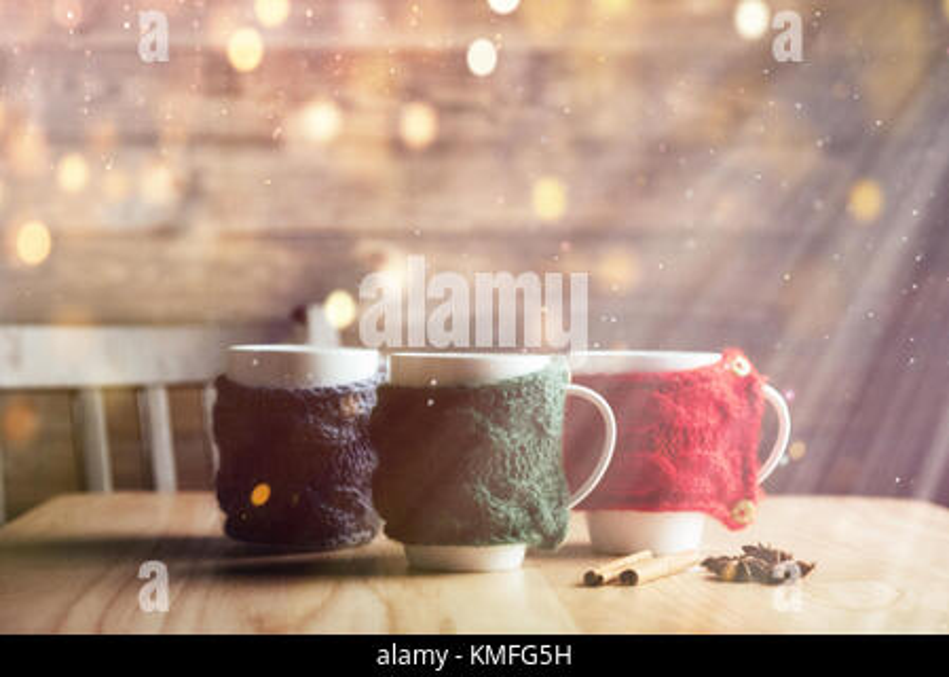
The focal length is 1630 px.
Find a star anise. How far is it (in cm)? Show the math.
Pixel: (757, 565)
Edge pixels: (702, 565), (812, 568)
Size in pixels = √((812 - 702)² + (568 - 565)²) = 110 px
Real size ≈ 5.3 cm
Depth = focal length · real size / size in pixels = 1630 · 5.3 / 110 = 78.5 cm
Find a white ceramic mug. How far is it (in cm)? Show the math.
Pixel: (480, 377)
Edge pixels: (485, 354), (495, 570)
Size in pixels = √((495 - 485)² + (570 - 354)²) = 216 px
Real size ≈ 10.4 cm
Depth = focal length · real size / size in pixels = 1630 · 10.4 / 216 = 78.5 cm
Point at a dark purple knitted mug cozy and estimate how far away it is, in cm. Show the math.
Pixel: (296, 464)
Edge pixels: (225, 377), (351, 544)
Size in pixels = √((351 - 225)² + (544 - 377)²) = 209 px
Real size ≈ 10.9 cm
Depth = focal length · real size / size in pixels = 1630 · 10.9 / 209 = 85.0 cm
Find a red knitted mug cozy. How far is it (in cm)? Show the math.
Pixel: (677, 441)
Edge pixels: (565, 449), (759, 432)
Size in pixels = √((759 - 565)² + (449 - 432)²) = 195 px
Real size ≈ 9.9 cm
Depth = focal length · real size / size in pixels = 1630 · 9.9 / 195 = 82.8 cm
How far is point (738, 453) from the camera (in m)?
0.84
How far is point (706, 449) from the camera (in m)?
0.82
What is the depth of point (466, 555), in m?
0.78
